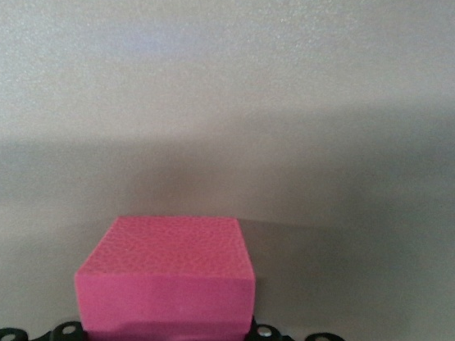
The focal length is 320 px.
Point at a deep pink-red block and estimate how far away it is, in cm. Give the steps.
Location: (166, 284)
Edge pixels: (78, 300), (253, 300)
Size in the image = 253 - 78 = 175 px
Real size ≈ 5.8 cm
Distance from the camera = focal length * real size / size in the image = 320 * 5.8 / 175 = 10.6 cm
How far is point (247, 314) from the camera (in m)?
0.106
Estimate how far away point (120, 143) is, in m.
0.147
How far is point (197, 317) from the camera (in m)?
0.105
